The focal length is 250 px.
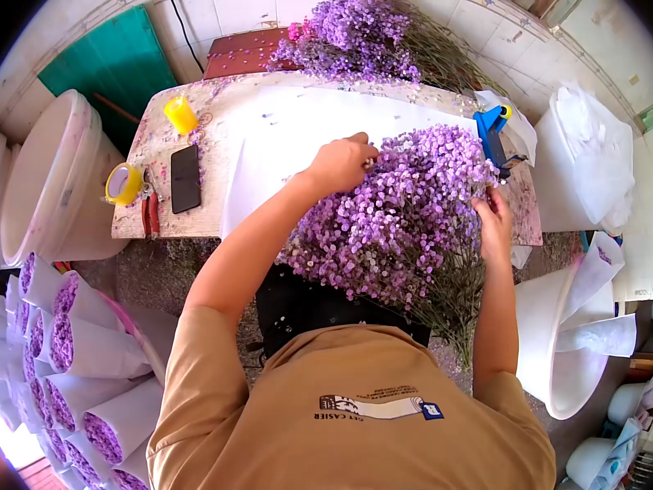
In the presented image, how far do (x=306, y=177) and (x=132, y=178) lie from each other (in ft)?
1.554

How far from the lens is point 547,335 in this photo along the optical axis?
58.5 centimetres

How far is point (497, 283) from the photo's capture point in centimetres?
35.0

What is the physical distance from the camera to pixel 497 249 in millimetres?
351

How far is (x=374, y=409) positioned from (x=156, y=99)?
0.938 m

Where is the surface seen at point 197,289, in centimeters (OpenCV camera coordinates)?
(-16.3, 5.5, 28.3)

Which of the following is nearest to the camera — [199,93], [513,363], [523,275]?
[513,363]

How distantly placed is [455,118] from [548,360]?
33.68 inches

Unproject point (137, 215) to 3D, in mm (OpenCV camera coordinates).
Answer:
(-471, -79, 493)

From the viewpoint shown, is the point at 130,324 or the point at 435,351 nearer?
the point at 130,324

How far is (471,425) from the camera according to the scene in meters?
0.186

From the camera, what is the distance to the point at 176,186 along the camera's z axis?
1579mm

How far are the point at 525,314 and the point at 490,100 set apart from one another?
88.7 cm

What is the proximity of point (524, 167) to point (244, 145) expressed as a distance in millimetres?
835

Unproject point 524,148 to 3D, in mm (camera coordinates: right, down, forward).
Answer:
(622, -318, 570)

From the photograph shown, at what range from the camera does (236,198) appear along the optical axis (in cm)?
49.8

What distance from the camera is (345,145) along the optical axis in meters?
0.356

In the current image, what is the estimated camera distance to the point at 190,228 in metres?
0.495

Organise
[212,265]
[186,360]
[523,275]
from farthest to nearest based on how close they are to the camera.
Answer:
[523,275]
[212,265]
[186,360]

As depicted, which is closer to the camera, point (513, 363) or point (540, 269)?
point (513, 363)

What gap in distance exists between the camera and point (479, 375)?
13.46 inches

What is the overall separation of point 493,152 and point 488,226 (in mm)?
352

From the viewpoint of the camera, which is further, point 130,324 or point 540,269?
point 540,269
